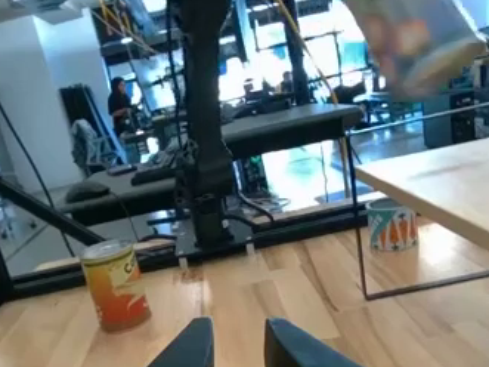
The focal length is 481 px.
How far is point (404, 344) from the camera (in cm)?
43.2
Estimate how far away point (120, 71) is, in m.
4.52
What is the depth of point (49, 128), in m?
4.66
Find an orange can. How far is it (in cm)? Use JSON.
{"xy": [117, 286], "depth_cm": 56.9}
